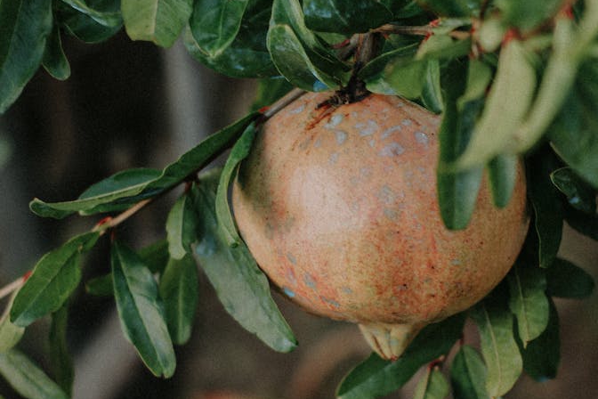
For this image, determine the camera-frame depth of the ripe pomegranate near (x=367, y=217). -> 409 mm
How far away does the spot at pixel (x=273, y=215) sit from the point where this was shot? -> 427 mm
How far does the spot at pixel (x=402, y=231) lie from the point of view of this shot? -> 410 mm
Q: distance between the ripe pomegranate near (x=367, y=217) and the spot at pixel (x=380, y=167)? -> 16 mm
